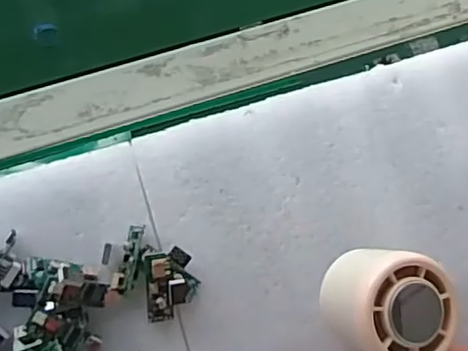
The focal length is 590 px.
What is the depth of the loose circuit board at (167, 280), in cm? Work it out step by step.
Edge pixels: (172, 247), (172, 318)
Real span ≈ 3.9 cm
Span in pixels = 318 - 247 = 71 px
Depth = focal length * real span / span in pixels = 590 * 3.9 / 71 = 32.4 cm
